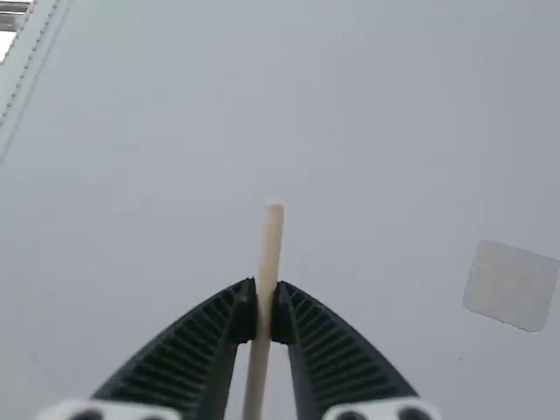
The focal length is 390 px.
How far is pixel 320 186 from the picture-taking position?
34.2cm

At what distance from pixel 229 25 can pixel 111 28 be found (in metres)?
0.13

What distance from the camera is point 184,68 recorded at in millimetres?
388

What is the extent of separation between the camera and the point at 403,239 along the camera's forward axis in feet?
1.05

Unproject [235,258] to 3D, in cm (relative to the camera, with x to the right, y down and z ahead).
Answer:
(-4.4, 3.9, 32.3)

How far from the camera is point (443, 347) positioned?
0.974 feet

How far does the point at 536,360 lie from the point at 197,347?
11.08 inches

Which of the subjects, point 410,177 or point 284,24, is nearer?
point 410,177

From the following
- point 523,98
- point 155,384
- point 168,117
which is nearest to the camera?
point 155,384

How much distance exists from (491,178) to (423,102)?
87mm

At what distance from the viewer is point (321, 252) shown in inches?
12.81

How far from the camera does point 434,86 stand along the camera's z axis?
0.34m

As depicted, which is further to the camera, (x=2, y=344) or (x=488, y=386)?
(x=2, y=344)

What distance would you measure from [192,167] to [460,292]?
0.24 metres

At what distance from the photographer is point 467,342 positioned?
0.965ft

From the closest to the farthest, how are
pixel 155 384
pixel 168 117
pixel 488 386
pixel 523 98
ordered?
1. pixel 155 384
2. pixel 488 386
3. pixel 523 98
4. pixel 168 117

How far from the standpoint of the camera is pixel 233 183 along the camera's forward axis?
0.34 m

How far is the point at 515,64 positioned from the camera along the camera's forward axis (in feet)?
1.09

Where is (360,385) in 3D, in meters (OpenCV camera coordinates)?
(0.015, 0.036, 0.082)

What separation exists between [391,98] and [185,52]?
0.21 m

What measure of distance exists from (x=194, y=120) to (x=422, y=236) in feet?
0.74

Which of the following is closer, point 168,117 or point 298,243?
point 298,243

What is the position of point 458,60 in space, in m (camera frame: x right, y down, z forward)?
(0.148, -0.131, 0.347)
